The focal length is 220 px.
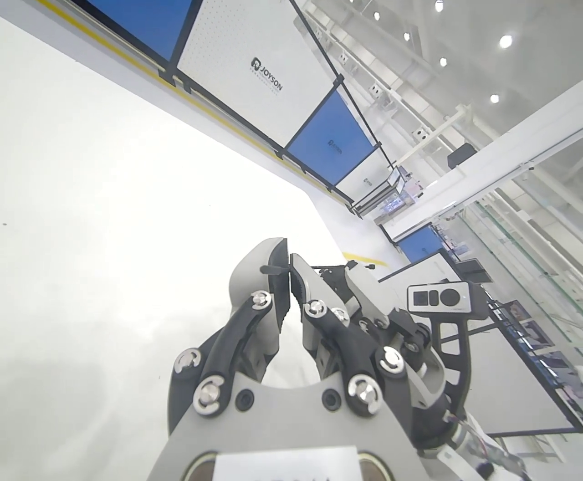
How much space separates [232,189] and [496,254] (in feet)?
17.187

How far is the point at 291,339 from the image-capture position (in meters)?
0.291

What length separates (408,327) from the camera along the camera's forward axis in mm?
159

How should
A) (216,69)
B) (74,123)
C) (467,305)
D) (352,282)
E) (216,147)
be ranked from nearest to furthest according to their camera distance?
(352,282) < (467,305) < (74,123) < (216,147) < (216,69)

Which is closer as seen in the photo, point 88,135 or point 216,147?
point 88,135

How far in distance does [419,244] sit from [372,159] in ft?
6.097

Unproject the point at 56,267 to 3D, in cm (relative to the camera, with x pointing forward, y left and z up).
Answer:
(15.5, 17.9, -1.1)

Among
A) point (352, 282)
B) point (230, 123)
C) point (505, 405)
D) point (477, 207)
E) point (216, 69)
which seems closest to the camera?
point (352, 282)

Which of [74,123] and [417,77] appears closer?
[74,123]

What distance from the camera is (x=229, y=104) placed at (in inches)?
77.48

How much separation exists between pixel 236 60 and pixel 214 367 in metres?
2.365

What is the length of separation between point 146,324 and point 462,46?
193.99 inches

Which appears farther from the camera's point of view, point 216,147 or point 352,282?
point 216,147

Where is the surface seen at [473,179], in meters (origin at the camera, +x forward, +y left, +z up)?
(2.861, -2.625, 1.051)

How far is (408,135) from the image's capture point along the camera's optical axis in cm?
398.9

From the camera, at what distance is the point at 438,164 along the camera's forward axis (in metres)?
3.833

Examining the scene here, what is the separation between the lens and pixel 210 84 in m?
1.788

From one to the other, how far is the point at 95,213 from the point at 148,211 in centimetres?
5.0

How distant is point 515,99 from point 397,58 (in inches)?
94.99

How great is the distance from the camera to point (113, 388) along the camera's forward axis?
0.466 ft

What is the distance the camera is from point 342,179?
11.691 feet

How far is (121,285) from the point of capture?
181mm

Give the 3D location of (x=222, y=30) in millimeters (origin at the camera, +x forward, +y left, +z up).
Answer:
(1520, 492, 1688)
